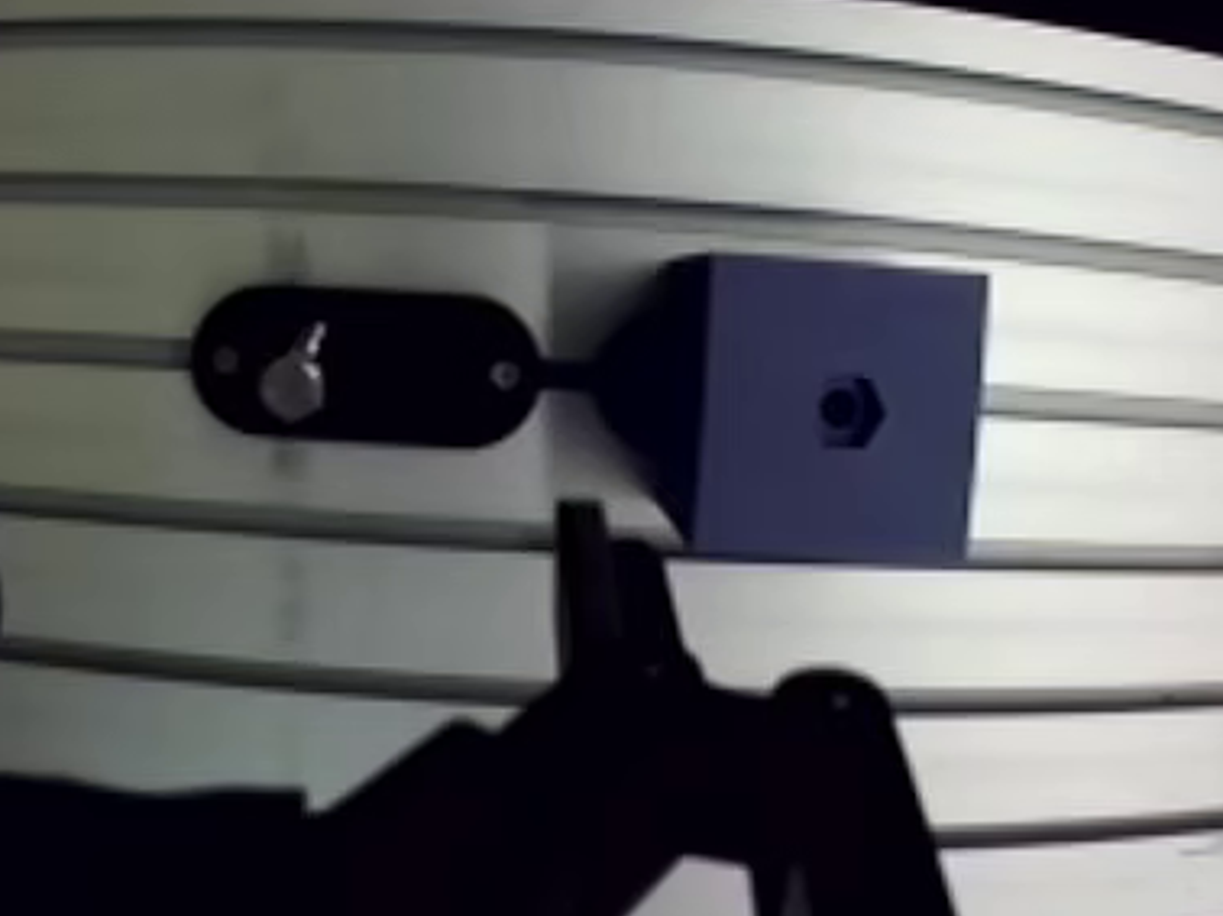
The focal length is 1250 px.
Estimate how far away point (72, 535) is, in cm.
37.7
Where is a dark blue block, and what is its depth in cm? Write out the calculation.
Location: (791, 367)
Edges: (777, 559), (795, 262)
Apparent span = √((795 - 777)² + (559 - 262)²) = 298 px
Physical span ≈ 7.4 cm
Distance = focal length · physical span / apparent span = 1250 · 7.4 / 298 = 31.0 cm
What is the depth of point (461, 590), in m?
0.378
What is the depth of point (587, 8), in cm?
36.3
